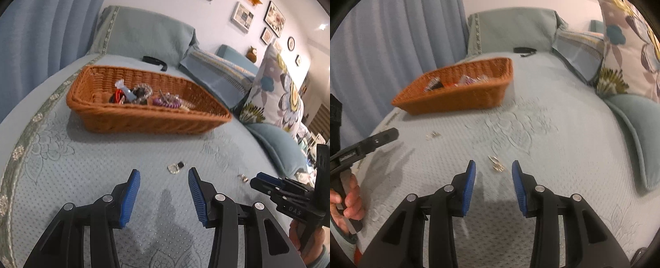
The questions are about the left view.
Of the two, the spot at x=243, y=152 and the spot at x=84, y=66, which one is farther back?
=> spot at x=84, y=66
Work out how far the spot at x=171, y=190 is from the spot at x=135, y=62. [inches] Number only.
=> 31.2
For this image, determine the depth of the spot at x=146, y=103. [inches] Number only.
=> 8.1
